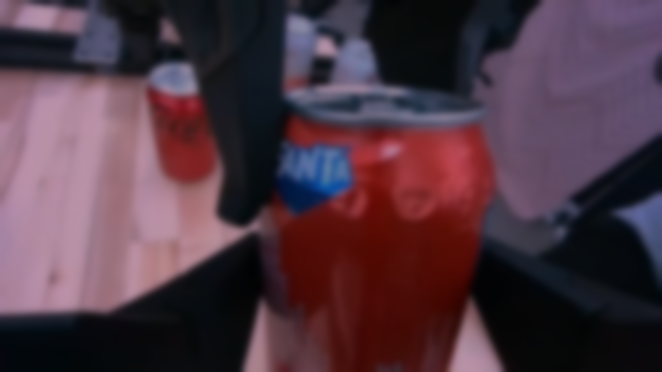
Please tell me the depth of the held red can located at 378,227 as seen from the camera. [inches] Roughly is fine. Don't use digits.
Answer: Three inches.
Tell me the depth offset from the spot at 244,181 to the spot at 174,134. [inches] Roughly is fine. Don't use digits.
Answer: Ten inches.
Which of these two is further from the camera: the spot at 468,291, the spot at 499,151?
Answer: The spot at 499,151.
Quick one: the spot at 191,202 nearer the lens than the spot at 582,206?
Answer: Yes.
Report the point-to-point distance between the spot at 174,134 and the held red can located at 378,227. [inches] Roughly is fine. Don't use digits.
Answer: Thirteen inches.
